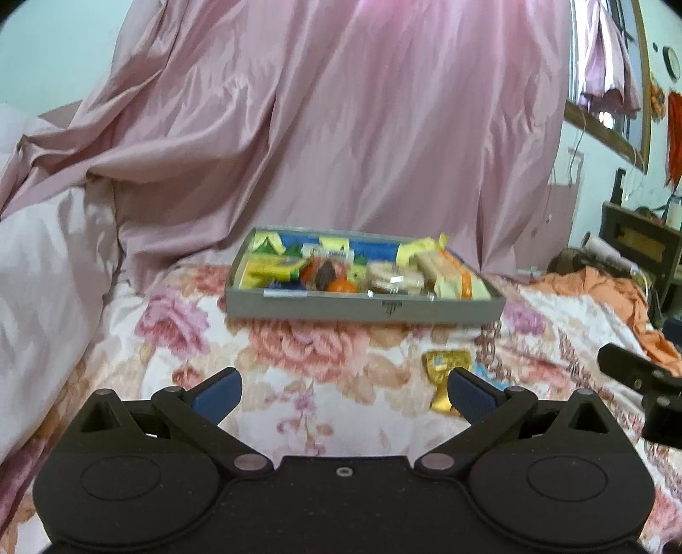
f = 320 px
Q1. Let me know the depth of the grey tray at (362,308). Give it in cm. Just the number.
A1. 34.3

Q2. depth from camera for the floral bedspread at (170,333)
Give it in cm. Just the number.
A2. 33.5

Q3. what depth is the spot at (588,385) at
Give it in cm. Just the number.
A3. 36.8

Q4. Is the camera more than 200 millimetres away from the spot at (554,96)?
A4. yes

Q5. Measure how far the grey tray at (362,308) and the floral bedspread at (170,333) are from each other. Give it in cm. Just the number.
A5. 22.7

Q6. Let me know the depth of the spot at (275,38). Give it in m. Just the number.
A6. 0.454

